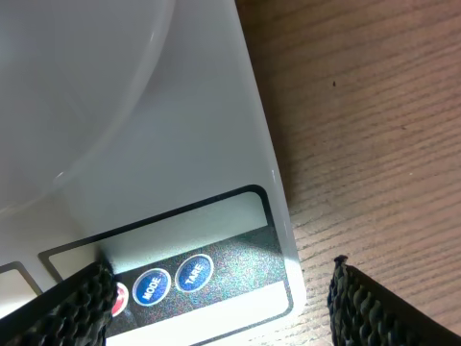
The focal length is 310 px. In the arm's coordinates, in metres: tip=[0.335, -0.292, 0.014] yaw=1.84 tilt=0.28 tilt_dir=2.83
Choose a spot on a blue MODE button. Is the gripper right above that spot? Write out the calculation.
Blue MODE button: at (151, 286)
Going straight down, the gripper lands at: (219, 274)
Error right in the image ~ -0.022 m
Error up in the image ~ -0.003 m
Image right, in the arm's axes = (cos(yaw), sin(yaw)) = (cos(1.84), sin(1.84)) = (-0.266, 0.964)
Image up, in the arm's axes = (-sin(yaw), cos(yaw)) = (-0.964, -0.266)
Move = error right * image right + error up * image up = -0.022 * (-0.266, 0.964) + (-0.003) * (-0.964, -0.266) = (0.009, -0.020) m
Goal = tip + move = (0.335, -0.292) + (0.009, -0.020) = (0.344, -0.312) m
Distance to move = sqrt(0.009**2 + (-0.020)**2) = 0.022 m
Lined up (within 0.02 m)? 0.022 >= 0.02, so no
